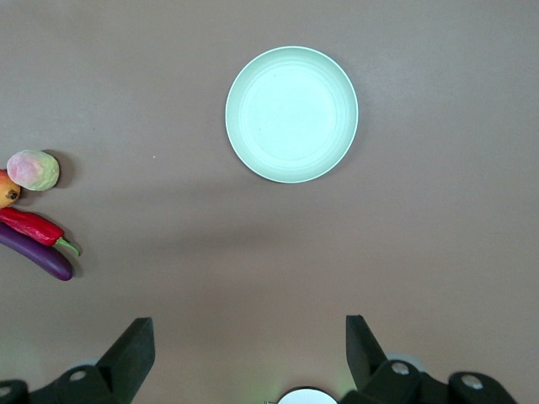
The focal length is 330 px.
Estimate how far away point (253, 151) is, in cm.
58.5
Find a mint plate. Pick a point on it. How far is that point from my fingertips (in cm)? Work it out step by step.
Where the fingertips would meet: pixel (250, 321), depth ≈ 16.4 cm
Mint plate: pixel (290, 114), depth ≈ 57.2 cm
Forward = object depth − fingertip depth = 57.2 − 16.4 = 40.8 cm
Right of the fingertips ≈ 4.5 cm
Down from the fingertips ≈ -21.5 cm
Straight-line distance = √(forward² + right² + down²) = √(40.8² + 4.5² + (-21.5)²) = 46.3 cm
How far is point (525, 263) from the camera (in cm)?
58.6
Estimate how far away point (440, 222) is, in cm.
58.6
